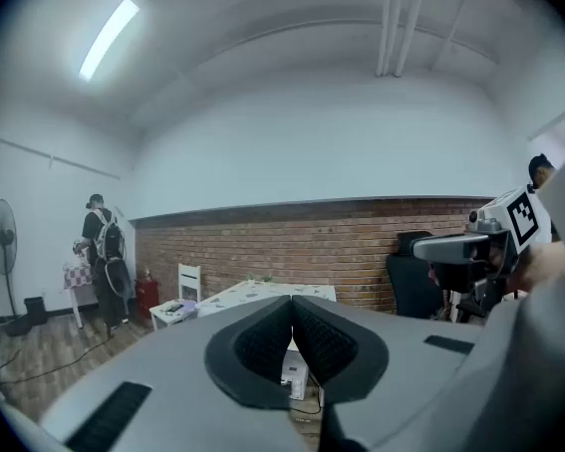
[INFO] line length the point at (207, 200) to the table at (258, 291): 1.0 metres
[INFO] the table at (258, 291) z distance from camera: 1.1 metres
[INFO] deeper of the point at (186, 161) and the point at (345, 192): The point at (186, 161)
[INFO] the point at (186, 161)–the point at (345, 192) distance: 1.7 metres
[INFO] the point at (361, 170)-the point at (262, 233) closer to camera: The point at (361, 170)
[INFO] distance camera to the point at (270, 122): 1.2 metres
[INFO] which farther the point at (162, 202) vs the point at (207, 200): The point at (162, 202)
